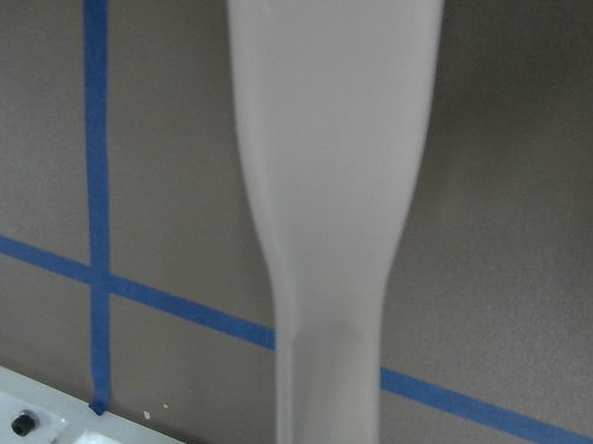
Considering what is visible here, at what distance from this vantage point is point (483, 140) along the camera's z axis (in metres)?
0.164

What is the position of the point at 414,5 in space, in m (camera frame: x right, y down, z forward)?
(0.029, -0.053, 0.135)

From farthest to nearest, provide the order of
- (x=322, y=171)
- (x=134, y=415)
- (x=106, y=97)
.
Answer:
(x=134, y=415) > (x=106, y=97) > (x=322, y=171)

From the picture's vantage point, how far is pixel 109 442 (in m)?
0.258

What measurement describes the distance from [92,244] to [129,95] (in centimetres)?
7.1

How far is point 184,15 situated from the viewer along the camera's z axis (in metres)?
0.178

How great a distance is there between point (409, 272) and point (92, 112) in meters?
0.131

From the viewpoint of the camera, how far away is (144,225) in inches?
8.57

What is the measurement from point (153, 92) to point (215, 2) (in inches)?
1.55

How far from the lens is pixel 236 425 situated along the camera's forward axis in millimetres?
246

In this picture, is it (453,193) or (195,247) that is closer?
(453,193)

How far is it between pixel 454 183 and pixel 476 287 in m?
0.037

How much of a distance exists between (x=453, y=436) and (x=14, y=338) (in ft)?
0.708

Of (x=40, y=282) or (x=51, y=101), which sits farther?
(x=40, y=282)

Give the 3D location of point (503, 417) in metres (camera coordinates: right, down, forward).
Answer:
(0.075, 0.071, 0.199)

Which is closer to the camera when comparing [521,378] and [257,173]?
[257,173]

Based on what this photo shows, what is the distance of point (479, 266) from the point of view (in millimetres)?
180

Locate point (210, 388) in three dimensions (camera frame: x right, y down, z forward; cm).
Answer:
(-3.9, 7.5, 24.2)

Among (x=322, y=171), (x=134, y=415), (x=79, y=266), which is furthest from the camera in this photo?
(x=134, y=415)

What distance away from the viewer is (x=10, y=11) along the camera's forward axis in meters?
0.198

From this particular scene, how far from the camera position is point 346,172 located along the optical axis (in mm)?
134

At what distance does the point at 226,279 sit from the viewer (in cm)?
21.5

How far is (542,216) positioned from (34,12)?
186 millimetres
